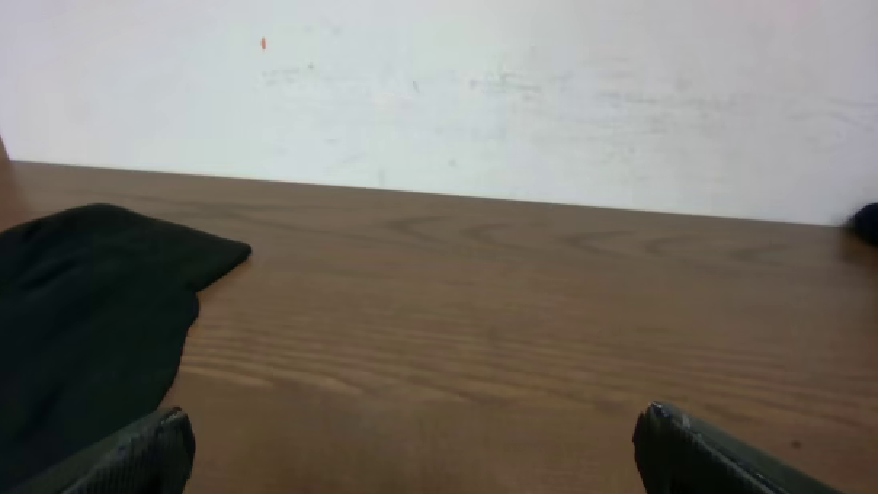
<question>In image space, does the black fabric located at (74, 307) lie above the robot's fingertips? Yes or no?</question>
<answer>Yes.</answer>
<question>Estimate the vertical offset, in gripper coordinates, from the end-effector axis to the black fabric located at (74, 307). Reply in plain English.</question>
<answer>Move 12.0 centimeters down.</answer>
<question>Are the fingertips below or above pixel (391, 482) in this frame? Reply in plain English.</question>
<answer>In the frame, the fingertips are above pixel (391, 482).</answer>
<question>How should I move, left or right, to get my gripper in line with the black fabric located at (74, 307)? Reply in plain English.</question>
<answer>Hmm, left.</answer>
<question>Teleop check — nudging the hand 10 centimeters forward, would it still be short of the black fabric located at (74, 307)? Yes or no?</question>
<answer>Yes</answer>
